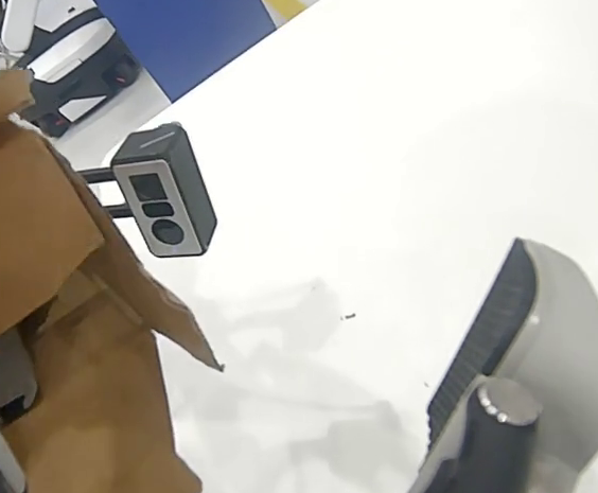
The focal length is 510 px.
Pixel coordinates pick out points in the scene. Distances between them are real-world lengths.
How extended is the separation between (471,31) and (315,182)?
0.226 m

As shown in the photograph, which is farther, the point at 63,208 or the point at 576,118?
the point at 576,118

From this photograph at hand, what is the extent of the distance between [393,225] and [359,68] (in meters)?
0.235

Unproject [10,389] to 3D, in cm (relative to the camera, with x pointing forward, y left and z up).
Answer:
(15.1, 9.2, -4.7)

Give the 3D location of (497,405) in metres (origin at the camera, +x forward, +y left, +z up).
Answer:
(0.080, -0.028, -0.023)

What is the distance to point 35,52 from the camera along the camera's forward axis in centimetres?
228.8

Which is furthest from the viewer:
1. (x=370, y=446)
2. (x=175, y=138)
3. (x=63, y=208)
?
(x=370, y=446)

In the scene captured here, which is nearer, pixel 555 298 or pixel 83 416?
pixel 555 298

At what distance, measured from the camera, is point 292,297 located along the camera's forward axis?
0.436m

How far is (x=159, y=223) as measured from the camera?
265 millimetres

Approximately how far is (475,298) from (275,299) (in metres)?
0.152

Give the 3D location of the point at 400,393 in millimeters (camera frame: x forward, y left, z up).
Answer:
(355, -67, -97)

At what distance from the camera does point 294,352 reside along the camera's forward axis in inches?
15.84

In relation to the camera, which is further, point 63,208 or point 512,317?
point 63,208

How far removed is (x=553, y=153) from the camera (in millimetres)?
424

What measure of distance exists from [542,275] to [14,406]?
0.506 ft

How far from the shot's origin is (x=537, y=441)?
0.084 metres

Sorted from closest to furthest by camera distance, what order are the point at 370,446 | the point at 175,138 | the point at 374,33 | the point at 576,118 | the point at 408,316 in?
the point at 175,138 < the point at 370,446 < the point at 408,316 < the point at 576,118 < the point at 374,33

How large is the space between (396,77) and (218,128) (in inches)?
8.41

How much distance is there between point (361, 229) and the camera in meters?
0.451

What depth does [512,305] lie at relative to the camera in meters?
0.095

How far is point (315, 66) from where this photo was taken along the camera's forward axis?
0.629m

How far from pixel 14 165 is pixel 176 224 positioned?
0.475 feet
